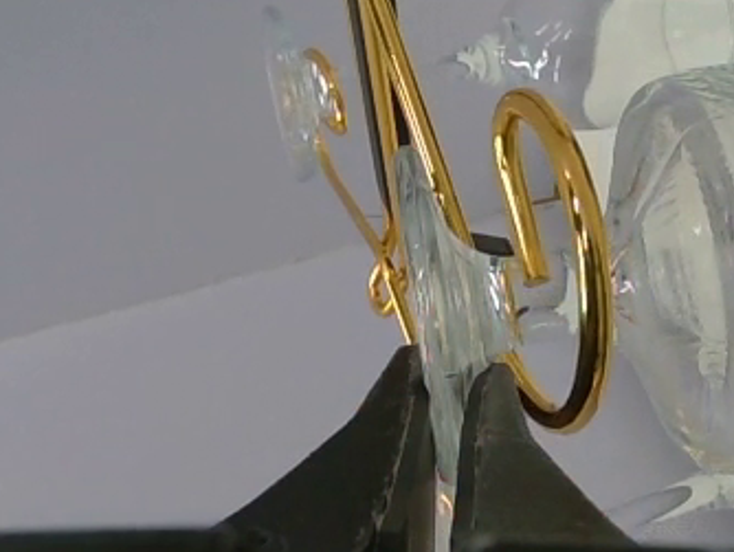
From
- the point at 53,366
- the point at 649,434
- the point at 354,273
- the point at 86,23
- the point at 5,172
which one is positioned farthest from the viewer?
the point at 354,273

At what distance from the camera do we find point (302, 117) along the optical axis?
1.173 feet

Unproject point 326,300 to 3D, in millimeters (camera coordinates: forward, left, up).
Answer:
(733, 32, -20)

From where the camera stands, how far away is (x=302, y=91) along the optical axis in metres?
0.349

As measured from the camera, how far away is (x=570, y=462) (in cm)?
63.2

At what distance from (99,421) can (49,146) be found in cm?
20.6

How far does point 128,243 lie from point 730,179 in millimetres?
611

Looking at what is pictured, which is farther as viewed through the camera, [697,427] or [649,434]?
[649,434]

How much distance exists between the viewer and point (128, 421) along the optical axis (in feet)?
2.192

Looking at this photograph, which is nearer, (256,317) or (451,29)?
(451,29)

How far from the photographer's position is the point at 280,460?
0.646 meters

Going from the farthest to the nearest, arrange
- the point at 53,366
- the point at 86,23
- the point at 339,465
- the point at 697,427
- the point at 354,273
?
1. the point at 354,273
2. the point at 53,366
3. the point at 86,23
4. the point at 697,427
5. the point at 339,465

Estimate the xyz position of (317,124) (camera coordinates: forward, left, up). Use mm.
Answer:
(354, 19, 61)

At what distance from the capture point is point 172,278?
72.2 cm

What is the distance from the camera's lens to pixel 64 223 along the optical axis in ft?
2.121

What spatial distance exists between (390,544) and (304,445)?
0.593 meters

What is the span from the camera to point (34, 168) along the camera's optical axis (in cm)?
60.4

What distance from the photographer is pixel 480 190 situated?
2.476 ft

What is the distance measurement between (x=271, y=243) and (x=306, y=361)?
0.345 ft

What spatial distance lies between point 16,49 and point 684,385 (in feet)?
1.645

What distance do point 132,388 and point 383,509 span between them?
0.632 metres

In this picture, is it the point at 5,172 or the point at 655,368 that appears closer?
the point at 655,368

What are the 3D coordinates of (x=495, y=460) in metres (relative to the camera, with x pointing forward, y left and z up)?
(0.093, -0.014, -0.020)
